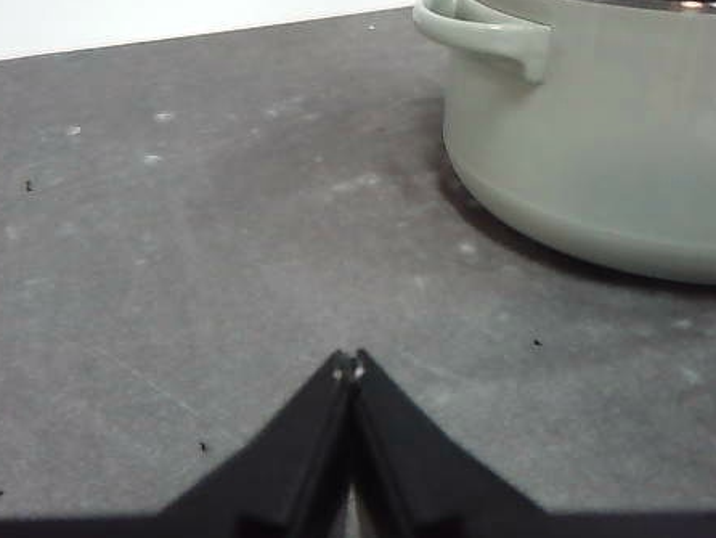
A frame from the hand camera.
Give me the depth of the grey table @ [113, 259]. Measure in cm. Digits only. 38.2
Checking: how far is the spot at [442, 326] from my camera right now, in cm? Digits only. 33.0
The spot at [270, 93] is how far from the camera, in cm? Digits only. 57.3
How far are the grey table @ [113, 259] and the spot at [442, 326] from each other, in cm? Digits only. 17.7
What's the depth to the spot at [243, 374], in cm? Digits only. 30.8
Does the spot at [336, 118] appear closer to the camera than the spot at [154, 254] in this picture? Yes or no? no
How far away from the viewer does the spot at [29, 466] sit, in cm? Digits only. 27.2
